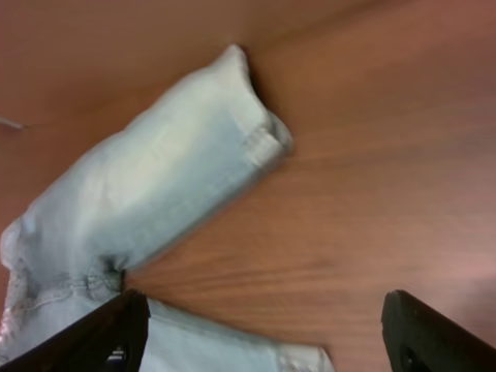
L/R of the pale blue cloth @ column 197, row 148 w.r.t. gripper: left
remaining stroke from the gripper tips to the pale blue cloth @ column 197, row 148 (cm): 27
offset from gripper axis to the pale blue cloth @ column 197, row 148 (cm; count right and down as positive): -7, 4
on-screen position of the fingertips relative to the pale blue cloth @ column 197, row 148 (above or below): below
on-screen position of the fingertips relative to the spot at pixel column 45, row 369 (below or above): above
